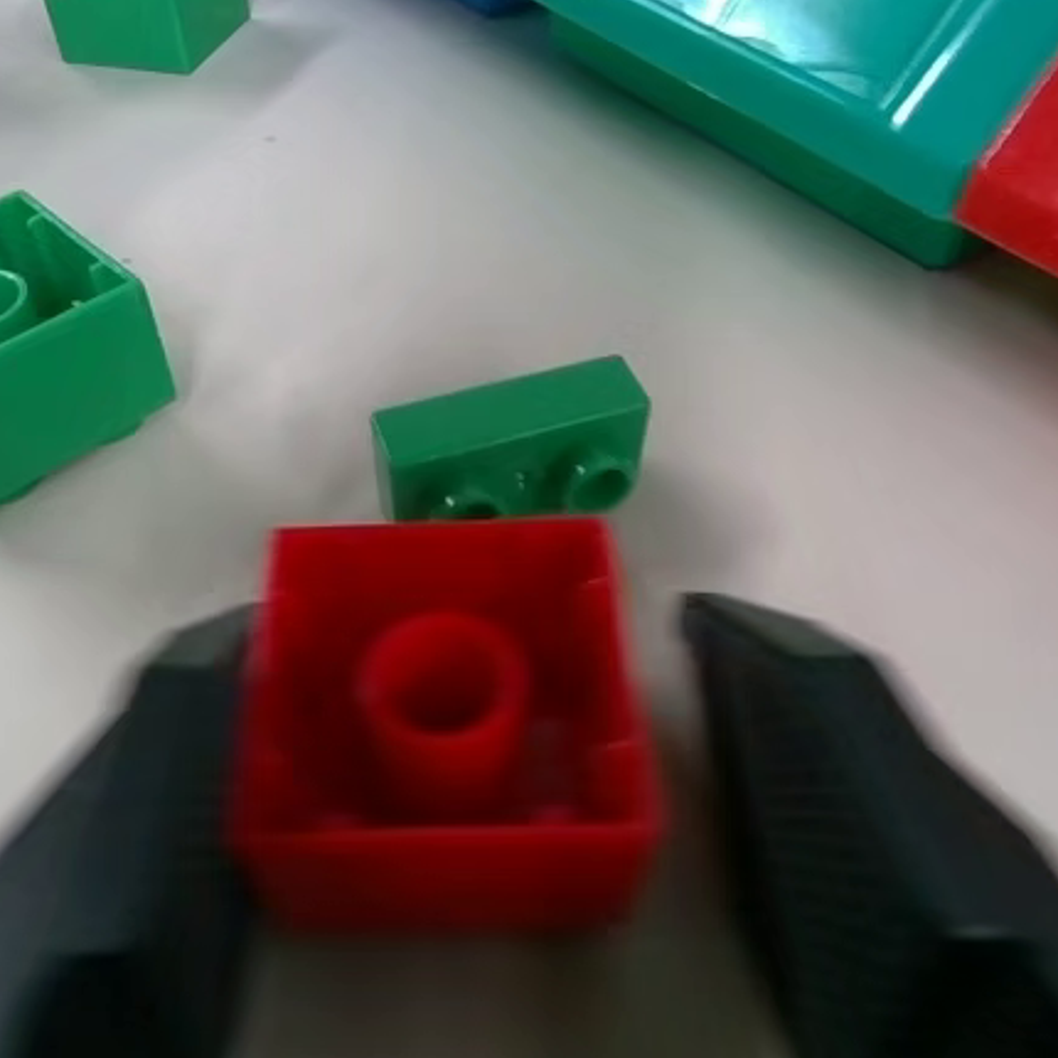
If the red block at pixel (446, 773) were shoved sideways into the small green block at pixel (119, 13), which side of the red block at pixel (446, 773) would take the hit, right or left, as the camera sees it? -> left
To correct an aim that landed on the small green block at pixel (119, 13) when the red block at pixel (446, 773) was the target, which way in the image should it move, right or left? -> right
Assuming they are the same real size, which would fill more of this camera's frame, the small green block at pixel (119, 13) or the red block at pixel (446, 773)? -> the red block
